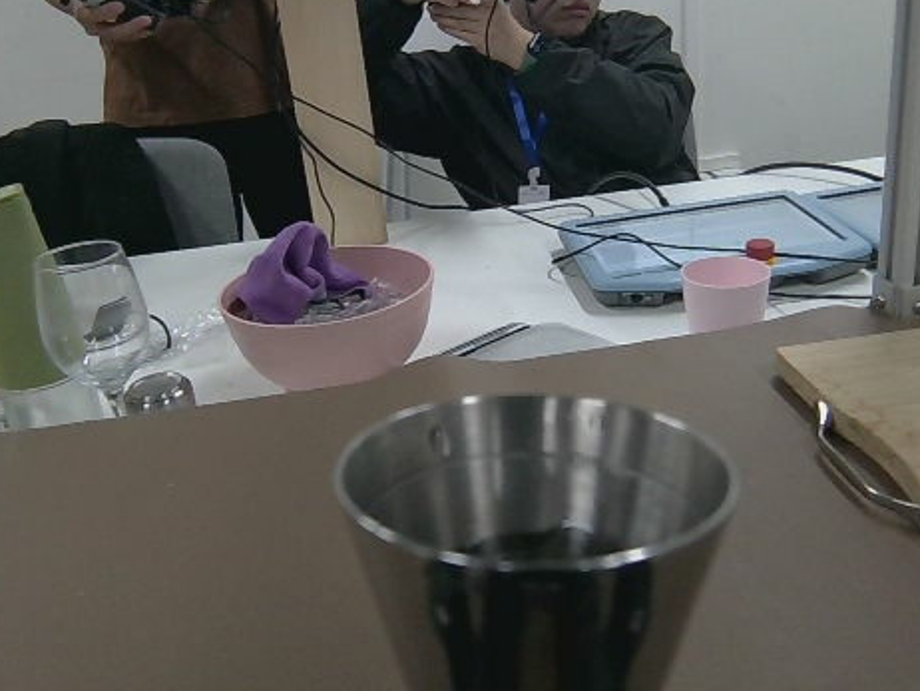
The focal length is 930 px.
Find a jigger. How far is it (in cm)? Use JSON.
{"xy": [562, 644], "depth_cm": 19.6}
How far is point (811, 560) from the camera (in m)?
0.425
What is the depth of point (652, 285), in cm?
94.2
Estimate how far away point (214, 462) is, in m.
0.556
